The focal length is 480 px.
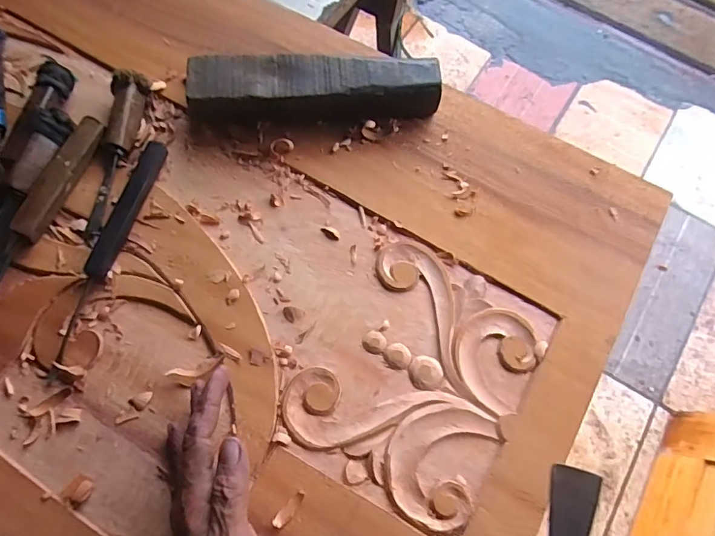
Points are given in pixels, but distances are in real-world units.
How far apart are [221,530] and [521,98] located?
1.676m

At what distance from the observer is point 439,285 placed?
461mm

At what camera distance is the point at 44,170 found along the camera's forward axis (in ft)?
1.429

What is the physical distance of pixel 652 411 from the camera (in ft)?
4.433

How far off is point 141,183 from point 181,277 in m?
0.106

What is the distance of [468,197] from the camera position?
495 mm

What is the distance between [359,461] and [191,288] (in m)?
0.214

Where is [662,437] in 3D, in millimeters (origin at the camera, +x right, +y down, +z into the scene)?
(780, 438, 1316)

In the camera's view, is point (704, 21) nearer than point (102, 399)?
No

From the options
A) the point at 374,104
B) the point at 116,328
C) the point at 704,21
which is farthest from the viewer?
the point at 704,21

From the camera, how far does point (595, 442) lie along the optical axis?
4.306 feet

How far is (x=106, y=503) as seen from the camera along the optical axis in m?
0.366

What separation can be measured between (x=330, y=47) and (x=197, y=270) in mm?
305

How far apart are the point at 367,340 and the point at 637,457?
47.71 inches

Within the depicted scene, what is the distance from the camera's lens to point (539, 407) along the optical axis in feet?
1.403

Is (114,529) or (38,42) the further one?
(38,42)

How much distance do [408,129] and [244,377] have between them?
30.6cm

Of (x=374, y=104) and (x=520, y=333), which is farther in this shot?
(x=374, y=104)

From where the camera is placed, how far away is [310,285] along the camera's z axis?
450mm

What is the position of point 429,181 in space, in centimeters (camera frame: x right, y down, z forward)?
(7.2, -8.8, 49.8)

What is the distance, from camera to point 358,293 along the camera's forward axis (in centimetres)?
45.2

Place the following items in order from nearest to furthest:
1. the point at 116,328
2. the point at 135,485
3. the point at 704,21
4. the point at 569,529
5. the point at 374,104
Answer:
the point at 569,529, the point at 135,485, the point at 116,328, the point at 374,104, the point at 704,21

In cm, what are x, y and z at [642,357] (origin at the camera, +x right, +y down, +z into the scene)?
(77.7, 24.7, 139.5)
